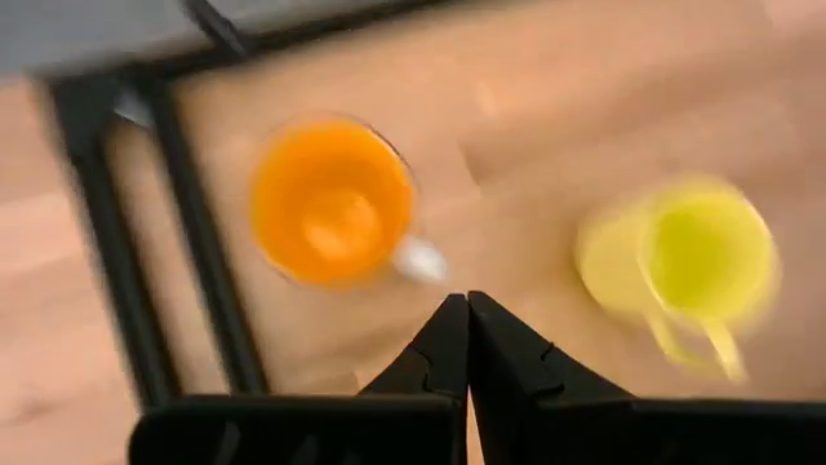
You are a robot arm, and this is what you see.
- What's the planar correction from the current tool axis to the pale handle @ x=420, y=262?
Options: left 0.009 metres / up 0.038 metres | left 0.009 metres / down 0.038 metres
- left 0.009 metres / down 0.038 metres
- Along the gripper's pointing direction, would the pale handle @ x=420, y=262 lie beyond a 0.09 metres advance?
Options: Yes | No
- Yes
